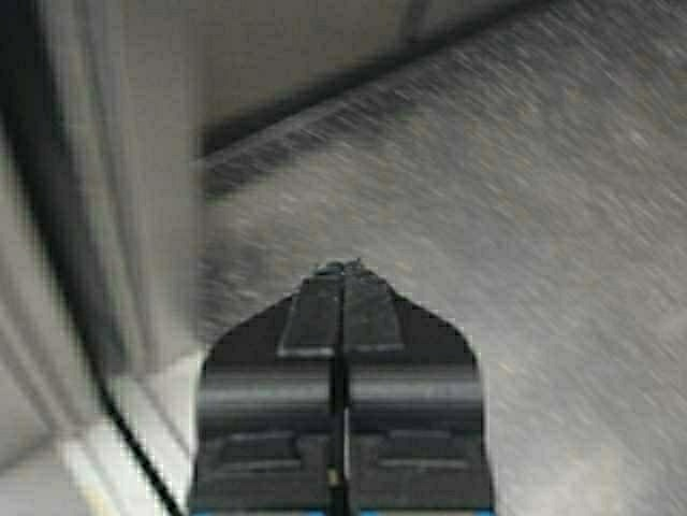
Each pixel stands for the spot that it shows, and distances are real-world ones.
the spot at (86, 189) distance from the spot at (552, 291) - 0.89 m.
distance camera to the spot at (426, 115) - 1.53 m.
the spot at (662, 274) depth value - 1.37 m.
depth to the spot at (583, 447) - 1.18 m.
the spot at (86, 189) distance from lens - 0.75 m.
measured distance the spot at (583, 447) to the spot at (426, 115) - 0.76 m.
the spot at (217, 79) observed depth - 1.23 m.
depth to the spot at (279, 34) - 1.23 m.
